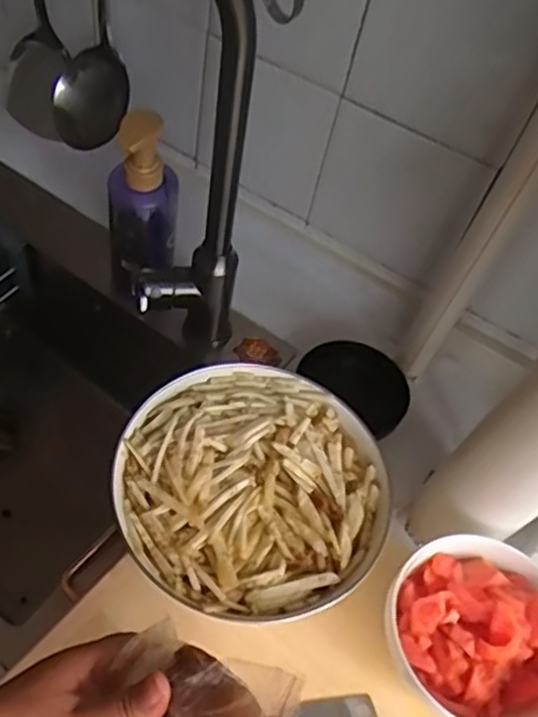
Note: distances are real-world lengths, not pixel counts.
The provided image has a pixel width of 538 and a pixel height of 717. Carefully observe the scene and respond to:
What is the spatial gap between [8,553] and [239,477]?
1.203 ft

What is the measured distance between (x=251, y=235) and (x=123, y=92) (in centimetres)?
25.4

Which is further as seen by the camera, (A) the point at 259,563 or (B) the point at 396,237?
(B) the point at 396,237

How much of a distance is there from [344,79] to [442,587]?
1.450 feet

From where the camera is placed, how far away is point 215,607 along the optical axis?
44.4 centimetres

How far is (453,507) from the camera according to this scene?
0.585 metres

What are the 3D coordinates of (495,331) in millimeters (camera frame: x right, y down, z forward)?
(225, -27, 715)

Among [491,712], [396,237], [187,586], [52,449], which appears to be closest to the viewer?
[187,586]

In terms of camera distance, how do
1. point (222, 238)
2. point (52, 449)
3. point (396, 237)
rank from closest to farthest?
point (222, 238)
point (396, 237)
point (52, 449)

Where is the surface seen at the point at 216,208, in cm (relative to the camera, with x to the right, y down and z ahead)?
(-4.6, -12.6, 56.4)

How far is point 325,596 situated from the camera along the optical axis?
46.4cm

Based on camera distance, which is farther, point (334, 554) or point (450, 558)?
point (450, 558)

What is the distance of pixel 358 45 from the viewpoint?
600 mm

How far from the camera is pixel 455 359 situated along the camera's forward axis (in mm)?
743

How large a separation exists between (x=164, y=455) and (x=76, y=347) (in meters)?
0.394

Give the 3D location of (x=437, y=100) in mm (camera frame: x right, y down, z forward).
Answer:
(141, -221, 600)

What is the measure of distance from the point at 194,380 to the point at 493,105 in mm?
331

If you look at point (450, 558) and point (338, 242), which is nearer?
point (450, 558)

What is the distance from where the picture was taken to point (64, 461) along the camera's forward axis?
2.548ft

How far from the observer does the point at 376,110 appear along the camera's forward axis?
640 mm

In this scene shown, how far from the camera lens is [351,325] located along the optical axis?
0.750 m

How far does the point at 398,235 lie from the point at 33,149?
1.485 feet

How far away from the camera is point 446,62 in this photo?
1.902ft
